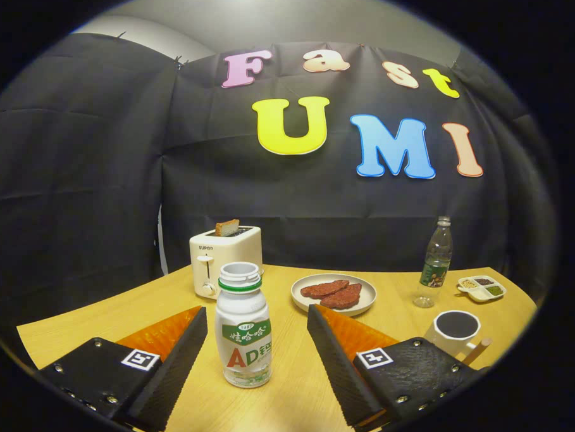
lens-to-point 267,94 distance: 30.9 inches
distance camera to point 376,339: 3.5 inches
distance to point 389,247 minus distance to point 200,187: -5.4 inches
